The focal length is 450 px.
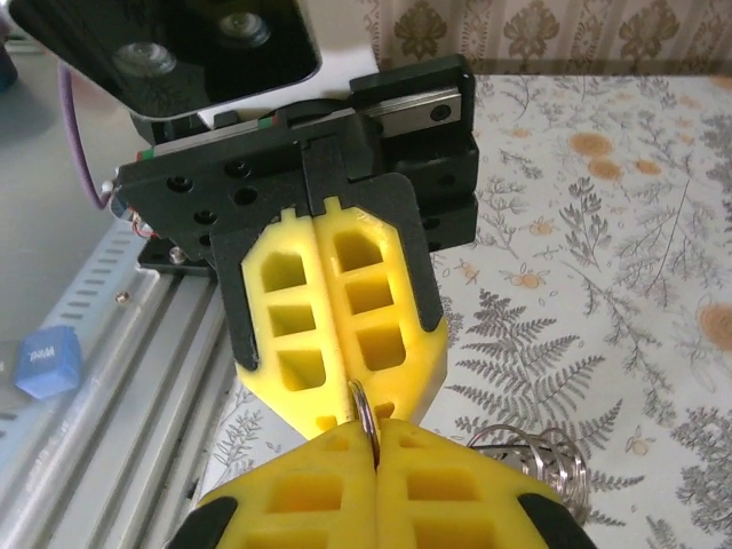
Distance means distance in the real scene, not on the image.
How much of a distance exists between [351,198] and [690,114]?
19.84 inches

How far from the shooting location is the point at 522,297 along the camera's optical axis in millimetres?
316

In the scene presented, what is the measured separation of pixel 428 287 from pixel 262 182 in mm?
53

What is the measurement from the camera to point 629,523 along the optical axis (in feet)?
0.725

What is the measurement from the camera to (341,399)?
0.100 metres

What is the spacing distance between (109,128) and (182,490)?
0.425 meters

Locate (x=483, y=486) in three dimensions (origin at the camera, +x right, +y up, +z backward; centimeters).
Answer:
(1.7, -3.2, -6.6)

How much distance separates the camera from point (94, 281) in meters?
0.348

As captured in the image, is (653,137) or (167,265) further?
(653,137)

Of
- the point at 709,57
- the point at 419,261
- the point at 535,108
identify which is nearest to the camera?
the point at 419,261

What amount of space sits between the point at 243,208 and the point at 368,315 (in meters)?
0.045

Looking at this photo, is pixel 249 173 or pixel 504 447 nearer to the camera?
pixel 249 173

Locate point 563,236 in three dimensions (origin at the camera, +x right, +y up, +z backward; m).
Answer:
(0.154, 0.030, -0.353)

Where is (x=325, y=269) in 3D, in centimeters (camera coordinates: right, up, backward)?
(-1.1, 0.1, -10.7)

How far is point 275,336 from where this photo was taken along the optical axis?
0.106 metres

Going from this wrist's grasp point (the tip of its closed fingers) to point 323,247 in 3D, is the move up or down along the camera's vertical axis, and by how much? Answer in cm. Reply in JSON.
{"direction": "up", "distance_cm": 4.2}

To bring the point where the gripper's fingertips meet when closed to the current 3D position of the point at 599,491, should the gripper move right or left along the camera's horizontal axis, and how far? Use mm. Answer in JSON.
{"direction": "right", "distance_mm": 119}

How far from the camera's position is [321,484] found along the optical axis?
71 mm

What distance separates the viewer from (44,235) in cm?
38.7

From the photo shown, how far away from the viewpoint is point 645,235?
349 millimetres

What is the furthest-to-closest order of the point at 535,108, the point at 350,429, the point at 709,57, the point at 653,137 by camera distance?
the point at 709,57 → the point at 535,108 → the point at 653,137 → the point at 350,429

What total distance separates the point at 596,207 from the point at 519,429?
0.218m

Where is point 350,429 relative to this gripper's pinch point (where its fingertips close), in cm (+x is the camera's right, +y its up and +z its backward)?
(-0.5, 0.6, 0.9)

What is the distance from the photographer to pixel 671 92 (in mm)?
489

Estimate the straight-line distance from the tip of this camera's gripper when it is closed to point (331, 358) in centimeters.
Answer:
2.1

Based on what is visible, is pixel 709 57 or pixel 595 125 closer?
pixel 595 125

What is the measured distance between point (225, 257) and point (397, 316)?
0.148 ft
